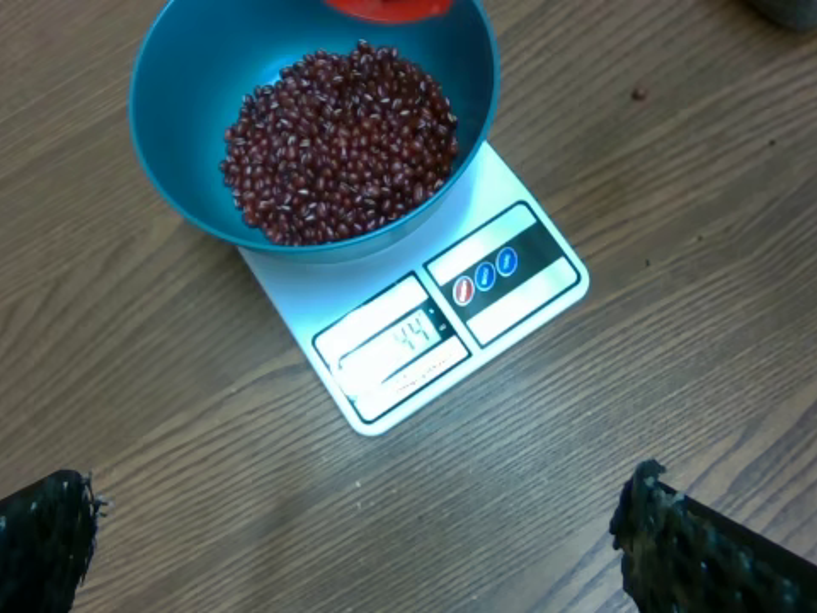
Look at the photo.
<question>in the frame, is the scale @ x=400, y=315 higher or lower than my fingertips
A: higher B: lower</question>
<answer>A</answer>
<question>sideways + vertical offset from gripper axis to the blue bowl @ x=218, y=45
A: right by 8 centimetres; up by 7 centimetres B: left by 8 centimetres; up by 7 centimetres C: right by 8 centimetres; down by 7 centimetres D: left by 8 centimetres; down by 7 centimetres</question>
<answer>B</answer>
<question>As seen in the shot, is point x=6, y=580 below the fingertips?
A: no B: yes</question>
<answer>B</answer>
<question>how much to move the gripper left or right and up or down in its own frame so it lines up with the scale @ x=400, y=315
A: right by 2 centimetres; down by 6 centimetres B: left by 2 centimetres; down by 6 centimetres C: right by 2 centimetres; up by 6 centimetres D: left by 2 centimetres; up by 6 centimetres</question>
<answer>A</answer>
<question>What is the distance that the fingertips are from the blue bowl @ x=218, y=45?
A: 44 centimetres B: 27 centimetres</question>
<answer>B</answer>
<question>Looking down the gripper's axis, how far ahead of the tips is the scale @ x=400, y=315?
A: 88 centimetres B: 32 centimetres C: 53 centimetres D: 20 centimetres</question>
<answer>D</answer>
